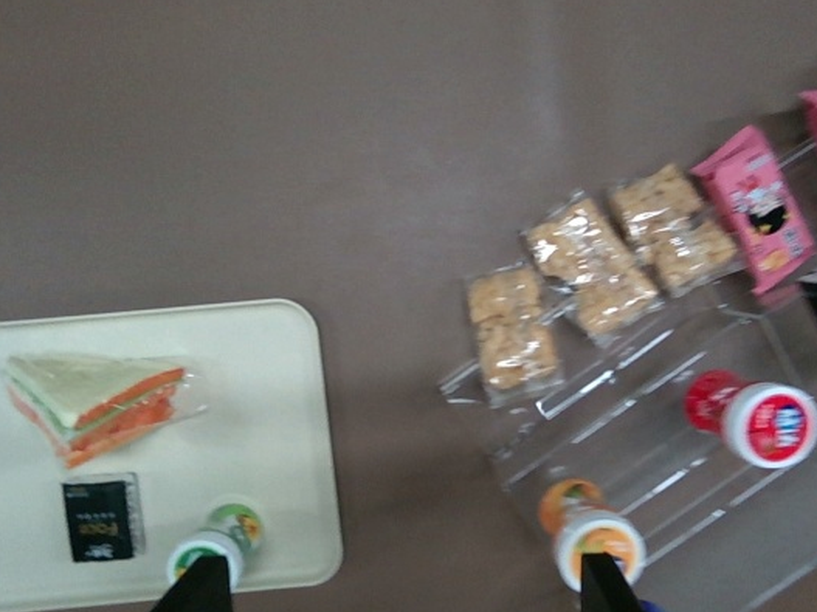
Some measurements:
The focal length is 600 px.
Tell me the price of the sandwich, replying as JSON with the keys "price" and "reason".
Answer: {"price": null, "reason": "The photo doesn't show what the sandwich costs, so I can't tell."}
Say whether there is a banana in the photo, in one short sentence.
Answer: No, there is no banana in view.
In this wrist-cam shot, is the tray at (255, 386) right of the fingers? Yes or no?
Answer: no
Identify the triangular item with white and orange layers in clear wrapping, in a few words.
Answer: A wrapped sandwich.
